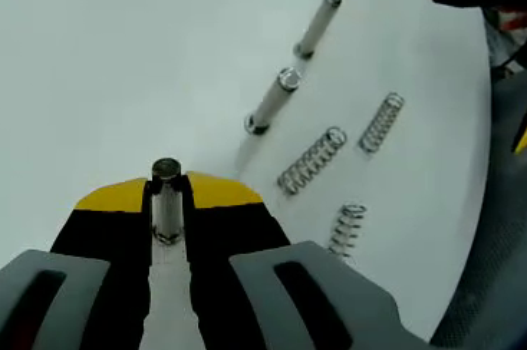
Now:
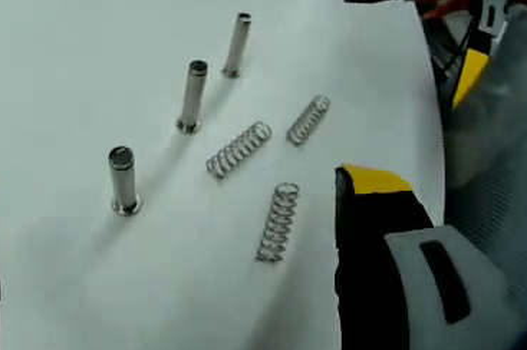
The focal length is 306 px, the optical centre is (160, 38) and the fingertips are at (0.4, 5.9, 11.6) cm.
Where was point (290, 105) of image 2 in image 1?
[362, 100]
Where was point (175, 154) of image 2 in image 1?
[243, 161]
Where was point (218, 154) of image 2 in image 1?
[292, 166]
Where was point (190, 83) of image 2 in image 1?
[273, 92]
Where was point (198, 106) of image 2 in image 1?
[275, 110]
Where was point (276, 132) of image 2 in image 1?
[349, 137]
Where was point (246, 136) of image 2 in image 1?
[320, 146]
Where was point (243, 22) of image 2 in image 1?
[330, 4]
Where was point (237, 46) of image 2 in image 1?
[318, 29]
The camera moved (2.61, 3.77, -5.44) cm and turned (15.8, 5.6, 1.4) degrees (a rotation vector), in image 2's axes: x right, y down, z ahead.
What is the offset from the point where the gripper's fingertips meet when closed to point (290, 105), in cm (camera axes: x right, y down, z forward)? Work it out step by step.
Match in image 1: (362, 100)
Lens distortion: noticeable, but triangulation still works here
Corrected for the turn = (362, 100) rotated by (-15.8, -5.6, -1.4) degrees = (341, 184)
Shift in y = 184 − 105 = 79 px
Pixels from centre = 184 − 38 = 146 px
Depth = (focal length × move down − pixels from centre × move ahead) / shift = (306 × 3.77 − 146 × (-5.44)) / 79 = (1153.62 − (-794.24)) / 79 = 1947.86 / 79 = 24.7 cm
Right of the camera ≈ 11.4 cm
Down from the camera ≈ 5.9 cm
Offset = (right, down, depth) − fingertips = (11.4, 5.9, 24.7) − (0.4, 5.9, 11.6) = (11.0, 0.0, 13.1) cm
Between the fingers? no
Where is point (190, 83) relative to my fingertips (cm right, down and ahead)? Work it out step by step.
Match in image 1: (273, 92)
Lens distortion: small
Corrected for the turn = (273, 92) rotated by (-15.8, -5.6, -1.4) degrees = (251, 180)
Shift in y = 180 − 83 = 97 px
Pixels from centre = 180 − 38 = 142 px
Depth = (focal length × move down − pixels from centre × move ahead) / shift = (306 × 3.77 − 142 × (-5.44)) / 97 = (1153.62 − (-772.48)) / 97 = 1926.1 / 97 = 19.9 cm
Right of the camera = (x − centre x) × depth / focal length = (190 − 160) × 19.9 / 306 = 2.0 cm
Down from the camera = (y − centre y) × depth / focal length = (83 − 38) × 19.9 / 306 = 2.9 cm
Offset = (right, down, depth) − fingertips = (2.0, 2.9, 19.9) − (0.4, 5.9, 11.6) = (1.6, -3.0, 8.3) cm
Between the fingers? no
